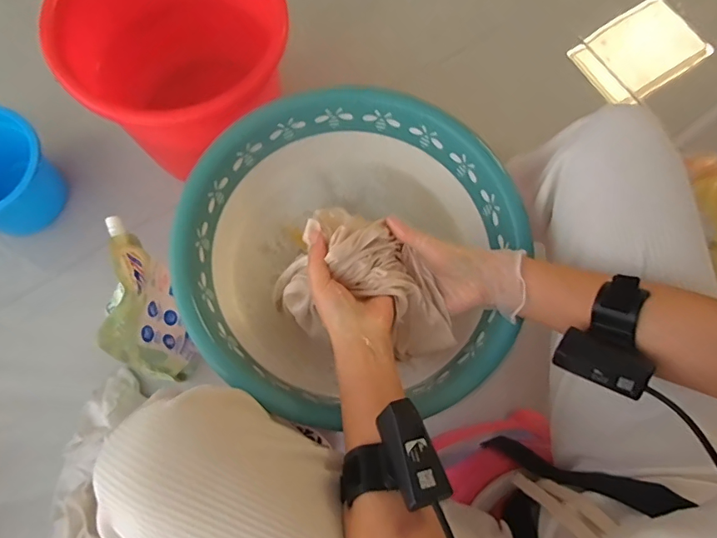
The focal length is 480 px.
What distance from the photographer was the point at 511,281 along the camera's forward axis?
455 millimetres

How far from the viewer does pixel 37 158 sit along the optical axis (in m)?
0.828

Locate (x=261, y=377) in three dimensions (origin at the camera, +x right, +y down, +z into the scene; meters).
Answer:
(-0.095, 0.107, 0.474)

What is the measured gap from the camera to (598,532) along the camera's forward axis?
382mm

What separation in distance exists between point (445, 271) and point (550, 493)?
0.227m

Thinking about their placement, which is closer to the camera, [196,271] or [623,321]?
[623,321]

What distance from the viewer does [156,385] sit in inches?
32.14

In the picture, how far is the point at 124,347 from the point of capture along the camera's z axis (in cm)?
63.3

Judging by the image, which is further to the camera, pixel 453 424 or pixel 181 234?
pixel 453 424

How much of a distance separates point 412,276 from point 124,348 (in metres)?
0.402

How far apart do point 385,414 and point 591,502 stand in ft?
0.676

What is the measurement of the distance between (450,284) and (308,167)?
9.67 inches

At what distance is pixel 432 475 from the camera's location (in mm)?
327

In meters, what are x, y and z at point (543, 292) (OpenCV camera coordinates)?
(0.171, 0.022, 0.441)

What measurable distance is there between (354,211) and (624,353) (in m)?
0.348

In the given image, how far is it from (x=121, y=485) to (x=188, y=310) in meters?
0.178

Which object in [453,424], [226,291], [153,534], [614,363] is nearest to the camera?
[153,534]

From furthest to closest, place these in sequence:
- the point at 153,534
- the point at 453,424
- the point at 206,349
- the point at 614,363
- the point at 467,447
the point at 453,424 > the point at 467,447 > the point at 206,349 > the point at 614,363 > the point at 153,534

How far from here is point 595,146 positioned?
460 millimetres

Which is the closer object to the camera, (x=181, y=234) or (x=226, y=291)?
(x=181, y=234)

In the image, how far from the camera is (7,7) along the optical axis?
1574 millimetres

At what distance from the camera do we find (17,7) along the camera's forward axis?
5.206ft

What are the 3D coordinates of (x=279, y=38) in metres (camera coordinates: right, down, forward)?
(-0.115, -0.334, 0.697)
